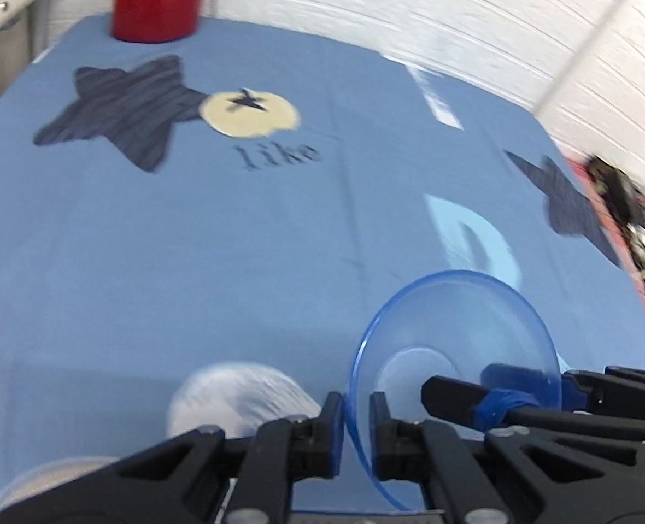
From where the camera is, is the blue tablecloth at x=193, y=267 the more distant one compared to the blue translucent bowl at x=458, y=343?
Yep
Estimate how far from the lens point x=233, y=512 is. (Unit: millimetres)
59 mm
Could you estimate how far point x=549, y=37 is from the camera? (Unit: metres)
0.610 m
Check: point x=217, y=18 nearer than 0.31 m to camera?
Nope
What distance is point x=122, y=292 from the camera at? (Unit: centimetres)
25.8 cm
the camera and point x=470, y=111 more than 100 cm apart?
Nope
